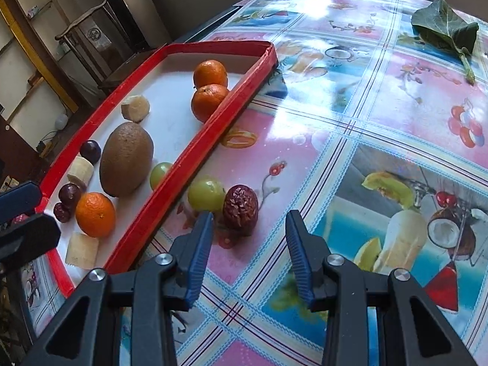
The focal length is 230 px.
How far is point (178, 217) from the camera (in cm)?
15.4
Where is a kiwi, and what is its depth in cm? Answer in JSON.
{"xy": [127, 154], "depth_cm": 15.5}
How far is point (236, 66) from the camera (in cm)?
23.7
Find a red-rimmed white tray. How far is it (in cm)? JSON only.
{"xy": [132, 234], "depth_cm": 12.4}
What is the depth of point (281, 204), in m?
0.138
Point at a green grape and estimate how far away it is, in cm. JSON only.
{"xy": [206, 194], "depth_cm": 13.7}
